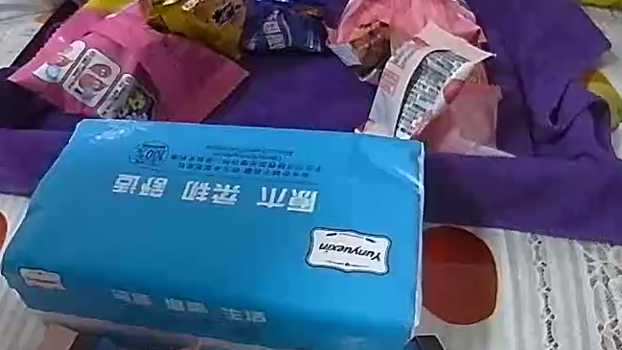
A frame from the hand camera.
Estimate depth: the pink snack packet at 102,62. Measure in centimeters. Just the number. 28.8
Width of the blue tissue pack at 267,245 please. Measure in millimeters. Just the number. 87
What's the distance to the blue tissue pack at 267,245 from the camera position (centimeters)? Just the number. 19.9
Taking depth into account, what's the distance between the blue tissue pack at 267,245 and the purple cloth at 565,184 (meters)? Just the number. 0.141
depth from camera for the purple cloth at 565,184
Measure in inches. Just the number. 9.4
